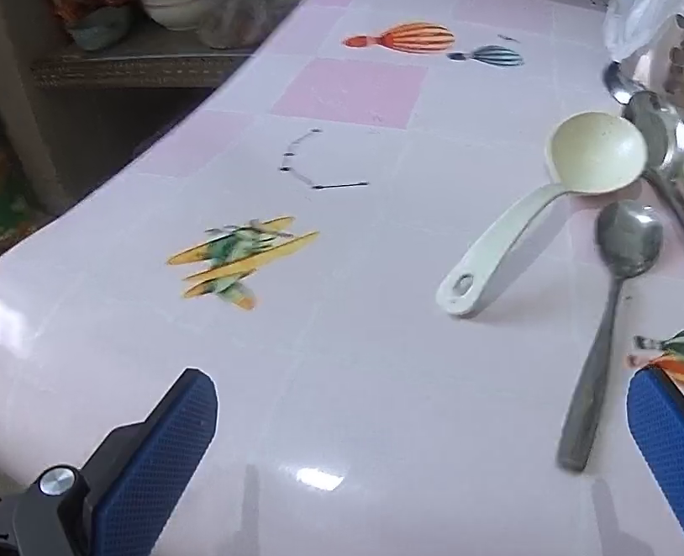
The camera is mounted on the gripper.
1. distance pixel x=529, y=132 and pixel x=471, y=149
Give it in meters.
around 0.046 meters
2. What's the as-the-crow-flies distance from pixel x=206, y=493 to pixel x=108, y=223? Give it in meters.
around 0.148 meters
3. What's the straight distance from pixel x=443, y=521 over to pixel x=59, y=56? Give it in meters.
around 0.951 meters
4. Of the two, pixel x=443, y=521 and pixel x=471, y=149, which is closest to the camera?
pixel x=443, y=521
5. From the camera's point of view, is pixel x=624, y=113 or pixel x=108, y=223 farther away?
pixel x=624, y=113
6. Could you figure out which of pixel x=59, y=56 and pixel x=206, y=493 is farther away?
pixel x=59, y=56
